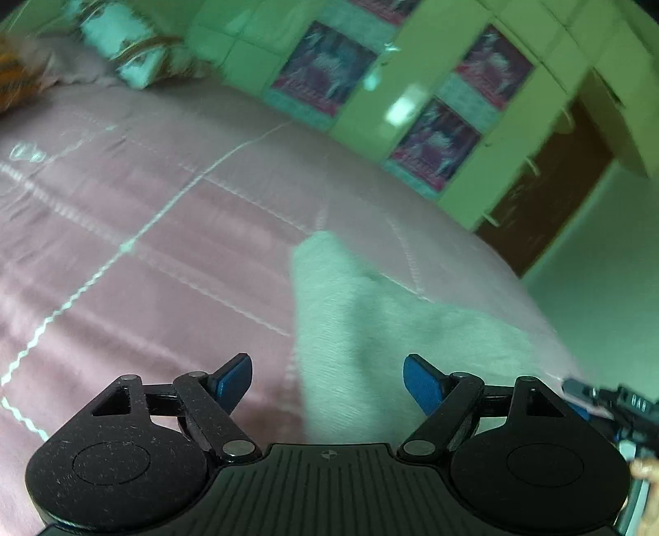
**Question:** Find a pink quilted bedspread and give the pixel.
**Answer:** x=144, y=248

**Question:** Give a pixel on a green wardrobe, and its distance along the optical axis in cm.
**Answer:** x=412, y=62, 128.6 centimeters

